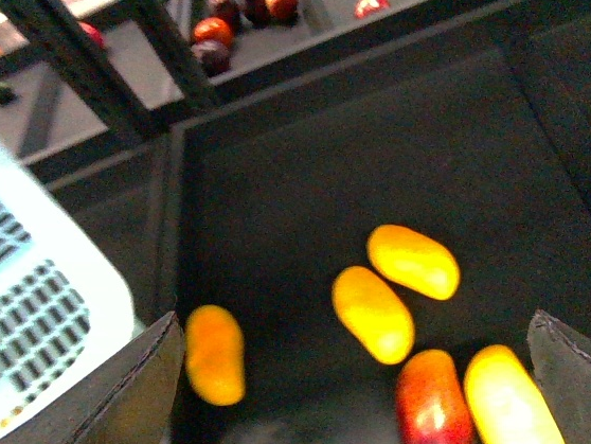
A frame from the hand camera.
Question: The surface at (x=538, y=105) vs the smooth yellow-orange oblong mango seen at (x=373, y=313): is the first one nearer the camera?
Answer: no

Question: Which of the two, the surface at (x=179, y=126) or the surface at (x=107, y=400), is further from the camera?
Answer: surface at (x=179, y=126)

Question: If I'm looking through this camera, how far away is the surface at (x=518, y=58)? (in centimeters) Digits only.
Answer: 63.7

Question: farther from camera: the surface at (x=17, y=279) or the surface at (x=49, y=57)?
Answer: surface at (x=49, y=57)

